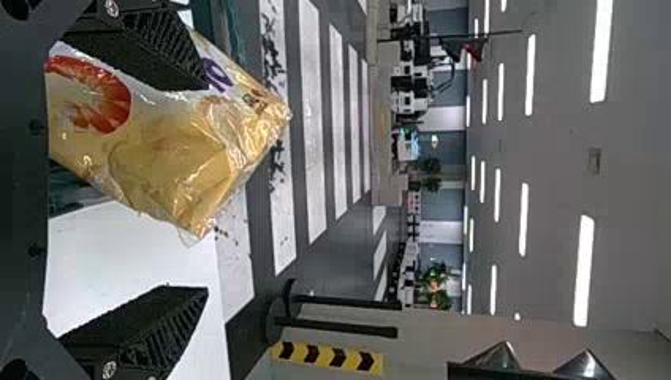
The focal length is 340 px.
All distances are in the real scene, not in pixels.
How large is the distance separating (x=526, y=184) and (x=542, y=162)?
0.900m

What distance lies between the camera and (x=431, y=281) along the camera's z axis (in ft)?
33.048

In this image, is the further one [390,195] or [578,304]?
[390,195]

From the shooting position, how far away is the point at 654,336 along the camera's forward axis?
2409mm

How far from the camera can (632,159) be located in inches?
109.99

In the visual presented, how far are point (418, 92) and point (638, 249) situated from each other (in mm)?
7349

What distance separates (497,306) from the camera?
25.039 feet

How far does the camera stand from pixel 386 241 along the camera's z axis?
894.9 cm

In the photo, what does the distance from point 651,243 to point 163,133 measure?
3426 millimetres

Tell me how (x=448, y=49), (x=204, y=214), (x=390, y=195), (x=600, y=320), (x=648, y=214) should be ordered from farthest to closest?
(x=390, y=195), (x=448, y=49), (x=600, y=320), (x=648, y=214), (x=204, y=214)

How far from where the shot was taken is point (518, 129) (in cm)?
632.3

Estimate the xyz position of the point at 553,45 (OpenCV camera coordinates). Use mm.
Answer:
(2937, -1938, 4593)

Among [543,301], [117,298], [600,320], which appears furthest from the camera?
[543,301]

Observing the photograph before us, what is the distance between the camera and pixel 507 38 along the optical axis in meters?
7.218

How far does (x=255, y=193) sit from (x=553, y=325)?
2438mm

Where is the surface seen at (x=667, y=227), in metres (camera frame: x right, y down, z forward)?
(2.318, 0.272, 2.382)

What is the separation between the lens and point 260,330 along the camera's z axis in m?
2.307

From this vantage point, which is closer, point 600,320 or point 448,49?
point 600,320

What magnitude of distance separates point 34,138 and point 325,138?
360.0cm

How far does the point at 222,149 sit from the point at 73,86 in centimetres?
7.6

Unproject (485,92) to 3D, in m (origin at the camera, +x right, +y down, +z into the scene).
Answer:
(4.287, -2.752, 9.808)

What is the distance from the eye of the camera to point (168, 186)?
0.594 ft

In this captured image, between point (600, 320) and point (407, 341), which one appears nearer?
point (407, 341)
